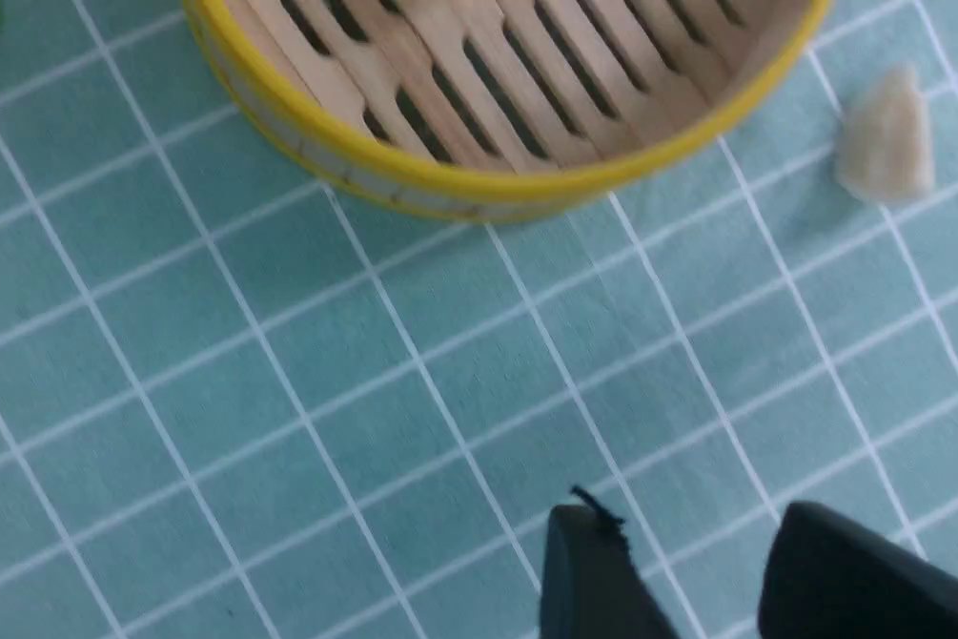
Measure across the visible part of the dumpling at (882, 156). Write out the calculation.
Real span ≈ 5.1 cm
Opposite edges: (876, 78), (887, 206)
Apparent span = sqrt((887 - 876)^2 + (206 - 78)^2) = 128 px
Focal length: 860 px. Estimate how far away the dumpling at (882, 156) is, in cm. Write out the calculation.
Depth = focal length * real span / apparent span = 860 * 5.1 / 128 = 34.3 cm
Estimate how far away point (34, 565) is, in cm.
31.5
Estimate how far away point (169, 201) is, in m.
0.317
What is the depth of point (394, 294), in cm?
32.6
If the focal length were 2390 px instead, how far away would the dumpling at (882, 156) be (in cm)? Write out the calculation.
Depth = focal length * real span / apparent span = 2390 * 5.1 / 128 = 95.2 cm
